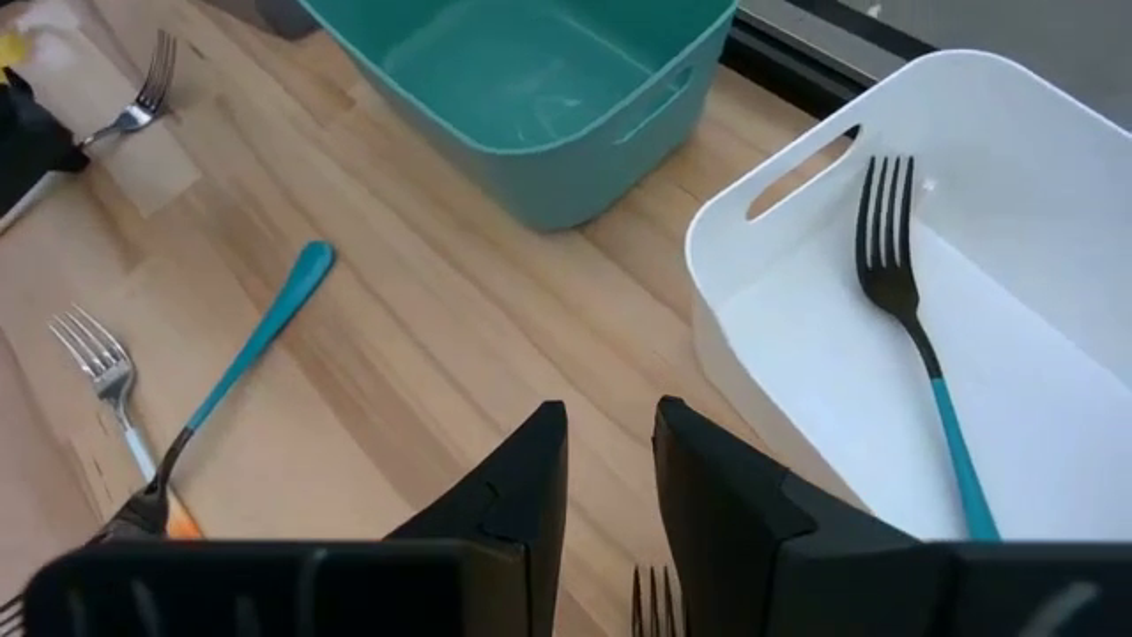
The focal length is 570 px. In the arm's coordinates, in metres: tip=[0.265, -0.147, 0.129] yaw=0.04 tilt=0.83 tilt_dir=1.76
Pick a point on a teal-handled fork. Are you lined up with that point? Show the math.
Teal-handled fork: pixel (888, 287)
Going straight down, the gripper lands at: (641, 516)
Error right in the image ≈ 0.111 m
Error up in the image ≈ 0.088 m
Image right, in the arm's axes = (cos(yaw), sin(yaw)) = (cos(0.04), sin(0.04)) = (0.999, 0.040)
Image up, in the arm's axes = (-sin(yaw), cos(yaw)) = (-0.040, 0.999)
Move = error right × image right + error up × image up = 0.111 × (0.999, 0.040) + 0.088 × (-0.040, 0.999) = (0.107, 0.092) m
New position = tip + move = (0.265, -0.147) + (0.107, 0.092) = (0.372, -0.055) m
Length of the move = √(0.107² + 0.092²) = 0.141 m
Lined up (within 0.02 m)? 0.141 ≥ 0.02, so no
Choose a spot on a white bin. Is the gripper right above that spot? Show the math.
White bin: pixel (1044, 337)
Going straight down, the gripper lands at: (641, 516)
Error right in the image ≈ 0.169 m
Error up in the image ≈ 0.065 m
Image right, in the arm's axes = (cos(yaw), sin(yaw)) = (cos(0.04), sin(0.04)) = (0.999, 0.040)
Image up, in the arm's axes = (-sin(yaw), cos(yaw)) = (-0.040, 0.999)
Move = error right × image right + error up × image up = 0.169 × (0.999, 0.040) + 0.065 × (-0.040, 0.999) = (0.166, 0.072) m
New position = tip + move = (0.265, -0.147) + (0.166, 0.072) = (0.431, -0.075) m
Length of the move = √(0.166² + 0.072²) = 0.181 m
Lined up (within 0.02 m)? 0.181 ≥ 0.02, so no
